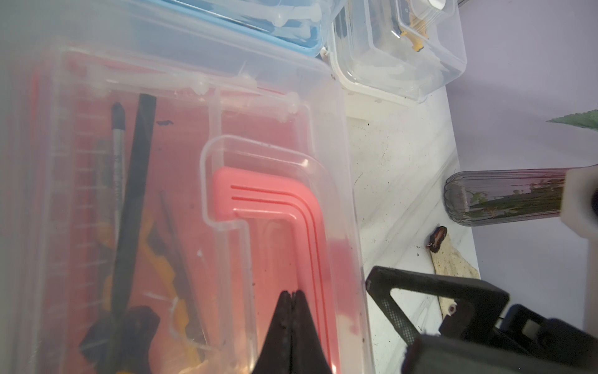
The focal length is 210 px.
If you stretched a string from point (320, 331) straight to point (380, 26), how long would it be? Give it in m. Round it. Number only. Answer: 0.27
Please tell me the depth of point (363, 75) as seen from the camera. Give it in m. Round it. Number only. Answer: 0.22
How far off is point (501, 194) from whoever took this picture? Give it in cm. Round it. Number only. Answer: 38
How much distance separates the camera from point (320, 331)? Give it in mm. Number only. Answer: 165
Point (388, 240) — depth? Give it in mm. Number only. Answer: 327
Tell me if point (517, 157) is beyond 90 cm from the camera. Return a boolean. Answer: false
